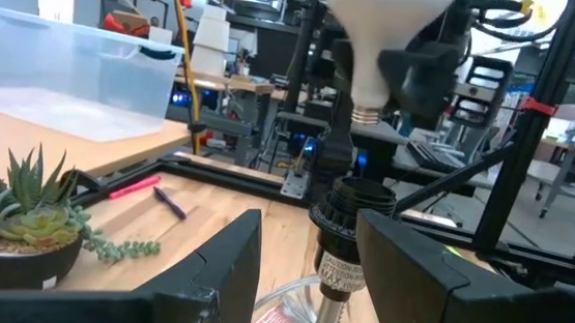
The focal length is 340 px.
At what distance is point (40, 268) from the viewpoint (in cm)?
31.5

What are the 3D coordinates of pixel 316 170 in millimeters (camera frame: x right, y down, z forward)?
(61, 19, 721)

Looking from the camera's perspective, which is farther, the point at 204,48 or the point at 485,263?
the point at 204,48

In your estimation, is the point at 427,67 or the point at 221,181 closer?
the point at 427,67

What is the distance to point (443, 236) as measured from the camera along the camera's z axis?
2.315 ft

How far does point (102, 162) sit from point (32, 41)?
35.8 centimetres

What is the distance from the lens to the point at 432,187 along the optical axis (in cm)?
71.0

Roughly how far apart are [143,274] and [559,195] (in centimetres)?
586.1

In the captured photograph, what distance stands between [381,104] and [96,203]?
1.574 ft

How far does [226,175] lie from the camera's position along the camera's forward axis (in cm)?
77.5

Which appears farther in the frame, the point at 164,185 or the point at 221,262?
the point at 164,185

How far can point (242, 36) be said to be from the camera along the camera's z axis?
19.013 feet

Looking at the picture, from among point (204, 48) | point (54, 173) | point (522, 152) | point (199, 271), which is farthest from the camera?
point (204, 48)

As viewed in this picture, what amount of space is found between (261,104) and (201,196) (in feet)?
6.970

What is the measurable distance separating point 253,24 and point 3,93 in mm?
5360

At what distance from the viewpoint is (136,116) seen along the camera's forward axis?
89.0 centimetres

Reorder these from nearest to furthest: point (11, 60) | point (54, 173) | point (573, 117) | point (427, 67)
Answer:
point (427, 67)
point (54, 173)
point (11, 60)
point (573, 117)

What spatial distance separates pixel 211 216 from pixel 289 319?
27.5 centimetres

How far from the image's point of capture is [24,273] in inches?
12.11

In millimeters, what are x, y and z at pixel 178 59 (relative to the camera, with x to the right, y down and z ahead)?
(-302, -282, 925)

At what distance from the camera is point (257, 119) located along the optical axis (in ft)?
8.939

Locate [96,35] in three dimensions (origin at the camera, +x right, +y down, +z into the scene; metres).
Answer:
(-0.410, -0.270, 0.710)

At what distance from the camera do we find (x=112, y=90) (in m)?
0.785
